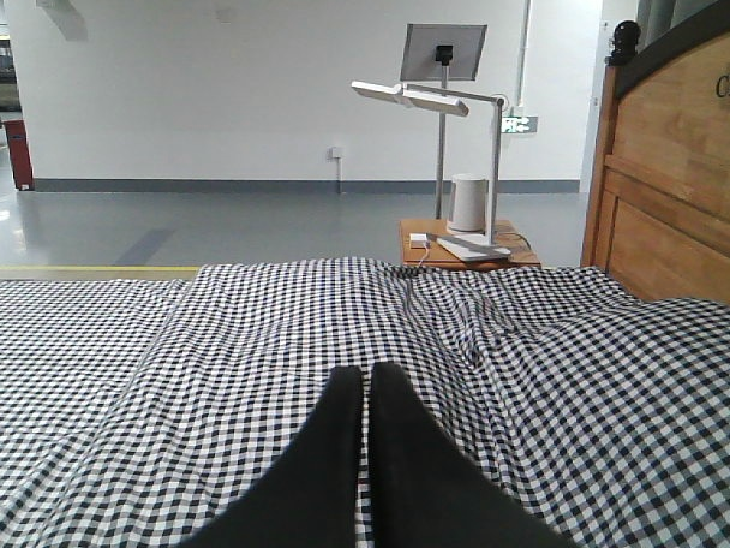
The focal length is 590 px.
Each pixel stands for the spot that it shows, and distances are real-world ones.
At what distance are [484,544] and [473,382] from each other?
0.96 meters

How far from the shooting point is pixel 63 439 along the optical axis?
0.91 meters

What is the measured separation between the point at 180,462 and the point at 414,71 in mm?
1629

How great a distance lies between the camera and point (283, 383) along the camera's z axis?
0.90 meters

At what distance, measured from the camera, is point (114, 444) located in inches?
30.83

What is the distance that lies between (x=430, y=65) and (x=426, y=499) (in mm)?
2092

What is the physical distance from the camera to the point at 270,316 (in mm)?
1178

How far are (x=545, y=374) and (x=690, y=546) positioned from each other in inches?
12.73

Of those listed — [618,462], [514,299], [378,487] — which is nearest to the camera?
[378,487]

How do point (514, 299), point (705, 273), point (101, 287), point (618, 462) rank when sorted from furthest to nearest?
point (101, 287) → point (514, 299) → point (705, 273) → point (618, 462)

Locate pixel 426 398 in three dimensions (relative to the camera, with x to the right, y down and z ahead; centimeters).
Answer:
(9.1, 18.2, 87.5)

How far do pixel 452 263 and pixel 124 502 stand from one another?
1187 mm

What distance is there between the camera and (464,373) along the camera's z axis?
1024mm

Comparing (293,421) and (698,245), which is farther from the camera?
(698,245)

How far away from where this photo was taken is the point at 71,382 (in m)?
1.07

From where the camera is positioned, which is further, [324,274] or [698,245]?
[324,274]

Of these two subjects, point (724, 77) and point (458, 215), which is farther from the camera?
point (458, 215)

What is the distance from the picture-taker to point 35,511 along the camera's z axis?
2.531ft

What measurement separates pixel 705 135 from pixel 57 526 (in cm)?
109.5

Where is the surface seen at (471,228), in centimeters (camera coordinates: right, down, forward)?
(35.1, -14.9, 195.6)

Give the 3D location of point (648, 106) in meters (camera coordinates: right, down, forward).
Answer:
(0.574, -0.340, 1.203)

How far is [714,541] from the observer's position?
58.3 cm

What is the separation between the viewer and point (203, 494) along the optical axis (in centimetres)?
68.3
